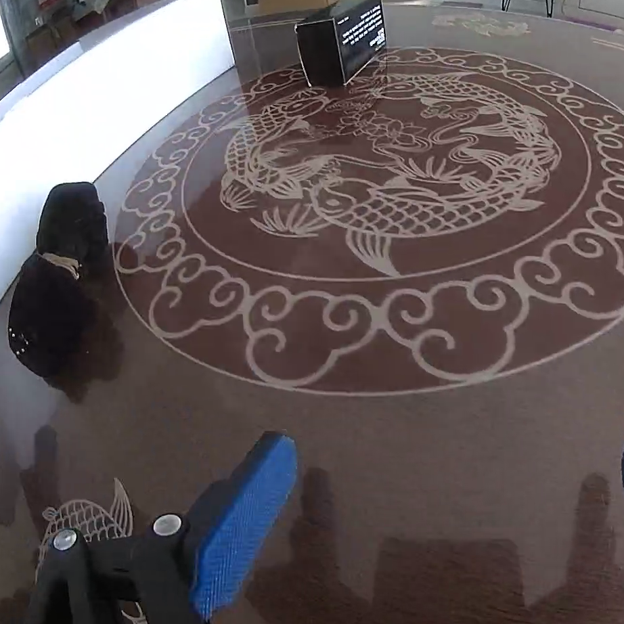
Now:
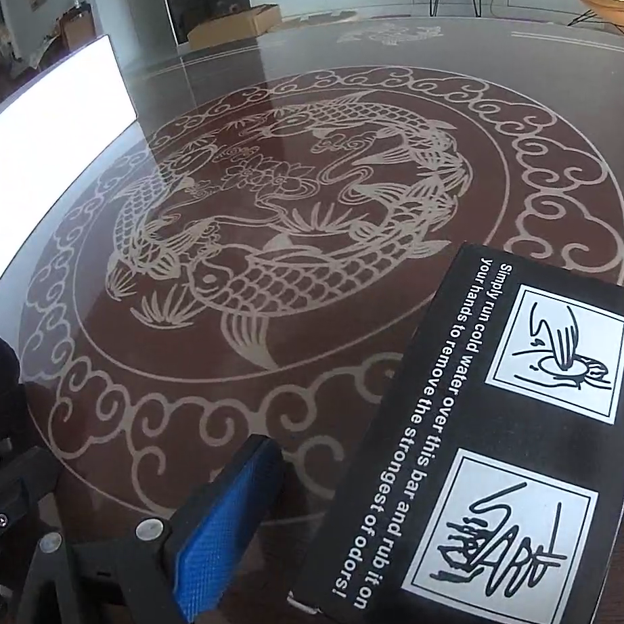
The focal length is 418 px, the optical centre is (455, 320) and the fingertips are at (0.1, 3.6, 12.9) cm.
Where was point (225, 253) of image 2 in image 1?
[347, 184]
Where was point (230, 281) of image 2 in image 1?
[353, 206]
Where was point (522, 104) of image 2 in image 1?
[601, 104]
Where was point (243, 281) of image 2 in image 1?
[366, 208]
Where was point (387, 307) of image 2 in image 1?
[493, 243]
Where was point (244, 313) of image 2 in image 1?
[368, 232]
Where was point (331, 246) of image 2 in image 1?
[445, 191]
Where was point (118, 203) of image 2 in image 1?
[227, 133]
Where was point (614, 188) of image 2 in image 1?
out of view
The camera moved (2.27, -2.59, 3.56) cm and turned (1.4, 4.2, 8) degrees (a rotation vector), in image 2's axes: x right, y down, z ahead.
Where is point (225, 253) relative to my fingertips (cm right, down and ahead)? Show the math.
In image 1: (347, 184)
Lens distortion: too large to triangulate
Depth ≈ 16.3 cm
Right of the camera ≈ -10.2 cm
Down from the camera ≈ -2.9 cm
From the fingertips = (right, down, depth) - fingertips = (-10.2, -2.9, 16.3) - (0.1, 3.6, 12.9) = (-10.3, -6.5, 3.4) cm
Would the fingertips close on that exact spot? no
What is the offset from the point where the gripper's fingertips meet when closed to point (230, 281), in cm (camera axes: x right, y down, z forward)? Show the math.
In image 1: (353, 206)
Lens distortion: too large to triangulate
Depth ≈ 15.4 cm
Right of the camera ≈ -9.3 cm
Down from the camera ≈ -1.6 cm
From the fingertips = (right, down, depth) - fingertips = (-9.3, -1.6, 15.4) - (0.1, 3.6, 12.9) = (-9.4, -5.2, 2.5) cm
Would the fingertips close on that exact spot? no
